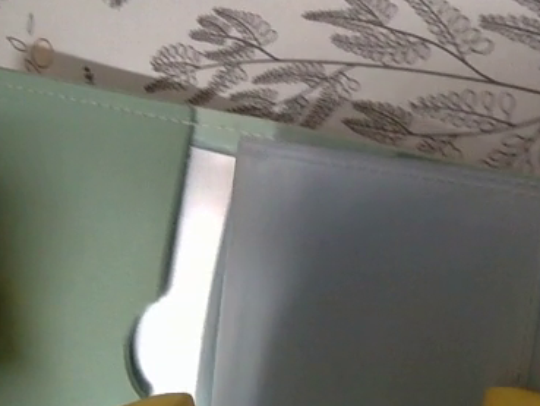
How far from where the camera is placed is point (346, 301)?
0.099 meters

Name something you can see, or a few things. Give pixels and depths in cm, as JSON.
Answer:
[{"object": "credit card", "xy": [375, 317], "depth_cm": 9.7}, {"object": "card holder", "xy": [68, 214], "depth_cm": 13.1}]

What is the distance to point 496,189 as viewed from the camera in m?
0.086

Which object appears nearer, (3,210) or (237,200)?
(237,200)

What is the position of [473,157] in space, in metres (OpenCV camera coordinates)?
(0.035, -0.008, 0.095)

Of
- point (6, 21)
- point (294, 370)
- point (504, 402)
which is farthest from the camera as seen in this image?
point (6, 21)

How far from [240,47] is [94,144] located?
0.124 feet

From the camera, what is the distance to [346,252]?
9.8cm

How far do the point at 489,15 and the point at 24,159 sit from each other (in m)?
0.103

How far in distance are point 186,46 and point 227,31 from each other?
11mm

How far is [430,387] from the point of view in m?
0.094

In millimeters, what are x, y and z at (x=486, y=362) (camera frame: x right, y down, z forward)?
(35, 26, 89)

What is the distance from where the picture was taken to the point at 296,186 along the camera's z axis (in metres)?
0.101

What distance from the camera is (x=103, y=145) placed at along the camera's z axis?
12.6cm

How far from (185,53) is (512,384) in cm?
9.2

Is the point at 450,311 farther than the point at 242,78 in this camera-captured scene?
No

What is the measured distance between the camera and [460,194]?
0.291 ft

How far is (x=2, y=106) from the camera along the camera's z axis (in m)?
0.134
